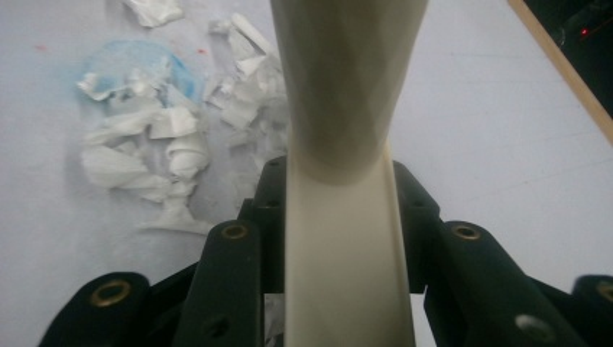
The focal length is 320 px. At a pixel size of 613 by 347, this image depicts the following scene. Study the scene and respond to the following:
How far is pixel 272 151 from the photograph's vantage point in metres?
0.16

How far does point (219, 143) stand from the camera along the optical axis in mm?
147

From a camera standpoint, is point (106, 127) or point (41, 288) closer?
point (41, 288)

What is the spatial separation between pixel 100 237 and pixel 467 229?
0.404ft

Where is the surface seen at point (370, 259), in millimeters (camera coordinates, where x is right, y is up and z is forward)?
(15, -20, 71)

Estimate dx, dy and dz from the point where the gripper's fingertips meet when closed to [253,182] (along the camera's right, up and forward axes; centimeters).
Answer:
(-3.3, 0.2, 3.3)

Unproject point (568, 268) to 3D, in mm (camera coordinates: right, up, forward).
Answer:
(171, -62, 202)

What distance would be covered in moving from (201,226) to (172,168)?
29 mm

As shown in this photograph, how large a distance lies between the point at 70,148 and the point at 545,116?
13.61 inches

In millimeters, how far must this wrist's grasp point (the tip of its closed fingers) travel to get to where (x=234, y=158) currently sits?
56

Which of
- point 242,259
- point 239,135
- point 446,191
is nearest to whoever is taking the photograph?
point 242,259

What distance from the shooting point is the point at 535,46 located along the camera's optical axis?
0.33m

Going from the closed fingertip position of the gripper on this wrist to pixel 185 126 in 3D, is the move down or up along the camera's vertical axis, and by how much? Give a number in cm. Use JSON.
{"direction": "up", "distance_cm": 2.8}

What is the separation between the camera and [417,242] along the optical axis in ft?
0.26

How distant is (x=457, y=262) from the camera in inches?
2.45

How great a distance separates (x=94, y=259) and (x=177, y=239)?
0.03m

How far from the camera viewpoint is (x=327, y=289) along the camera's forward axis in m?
0.07

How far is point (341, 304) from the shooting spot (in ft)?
0.21

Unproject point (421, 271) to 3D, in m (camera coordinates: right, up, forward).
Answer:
(0.028, -0.024, 0.076)

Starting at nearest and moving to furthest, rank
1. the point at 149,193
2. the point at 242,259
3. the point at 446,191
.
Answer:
the point at 242,259 → the point at 149,193 → the point at 446,191

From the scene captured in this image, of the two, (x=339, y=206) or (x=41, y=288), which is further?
(x=41, y=288)

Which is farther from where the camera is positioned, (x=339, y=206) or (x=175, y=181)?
(x=175, y=181)

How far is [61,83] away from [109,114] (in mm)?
24

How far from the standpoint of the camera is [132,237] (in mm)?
121

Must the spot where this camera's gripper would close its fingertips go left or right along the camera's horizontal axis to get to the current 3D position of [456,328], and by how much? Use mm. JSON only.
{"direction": "right", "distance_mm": 20}

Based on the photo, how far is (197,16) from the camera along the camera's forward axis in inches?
7.12

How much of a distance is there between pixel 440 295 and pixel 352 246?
2.1 cm
